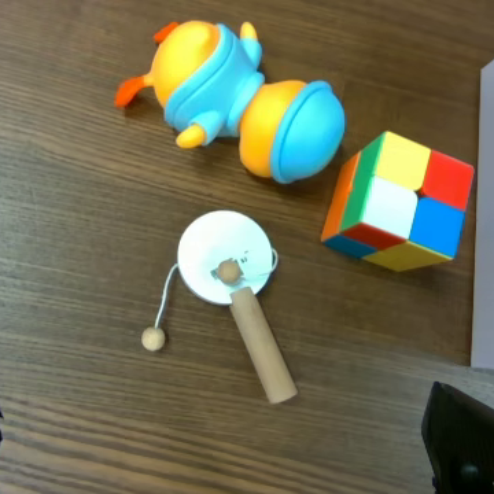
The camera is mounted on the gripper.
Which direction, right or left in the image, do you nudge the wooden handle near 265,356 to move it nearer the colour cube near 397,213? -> right
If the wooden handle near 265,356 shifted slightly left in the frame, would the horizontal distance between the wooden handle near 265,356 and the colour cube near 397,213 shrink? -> no
